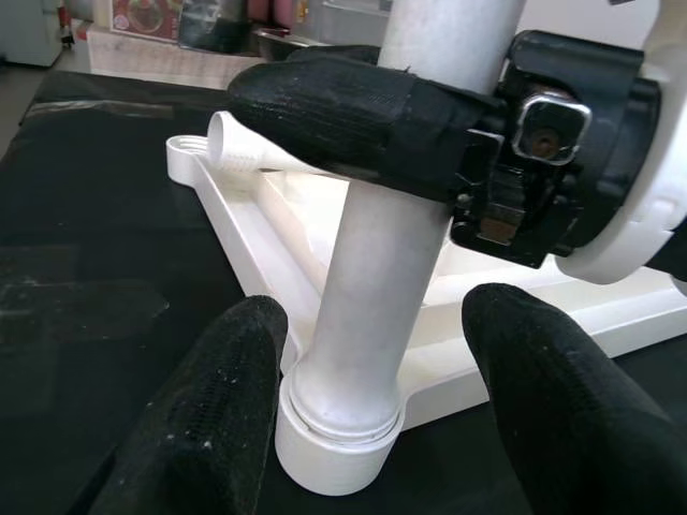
[request] how much further back is the point at (377, 464) compared to the point at (356, 305)
I need it in meters. Just the number.
[reply] 0.038
[request] Is the socket at pixel (338, 452) less than 0.2 m from the camera?
[reply] yes
[request] Find out if the point at (391, 134) is farther than 0.043 m from the camera
[reply] yes
[request] What depth does the camera see the point at (215, 256) at, in meters? Just the number.
[reply] 0.307
